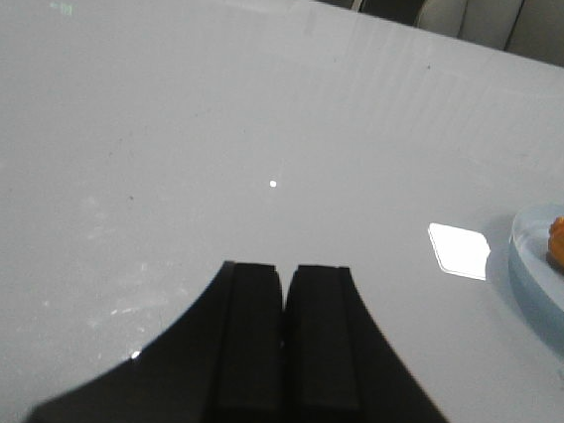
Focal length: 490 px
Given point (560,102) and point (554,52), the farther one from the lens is point (554,52).
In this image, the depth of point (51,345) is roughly 26.3 centimeters.
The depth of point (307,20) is 76.7 centimeters.
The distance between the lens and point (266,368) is 8.1 centimeters.
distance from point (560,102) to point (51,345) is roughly 78.1 centimeters
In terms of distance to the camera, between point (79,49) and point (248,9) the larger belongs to point (248,9).
